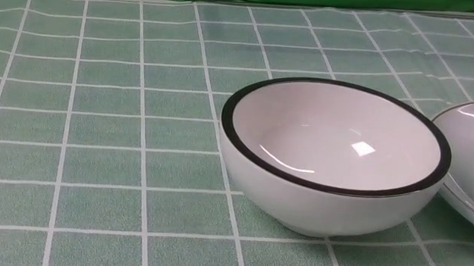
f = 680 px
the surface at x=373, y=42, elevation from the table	0.0 centimetres
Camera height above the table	22.3 centimetres
